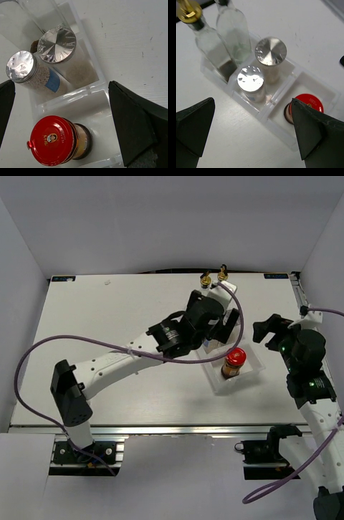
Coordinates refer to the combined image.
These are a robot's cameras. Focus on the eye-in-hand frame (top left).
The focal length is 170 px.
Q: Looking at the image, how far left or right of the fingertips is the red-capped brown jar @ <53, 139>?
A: Left by 0.6 inches
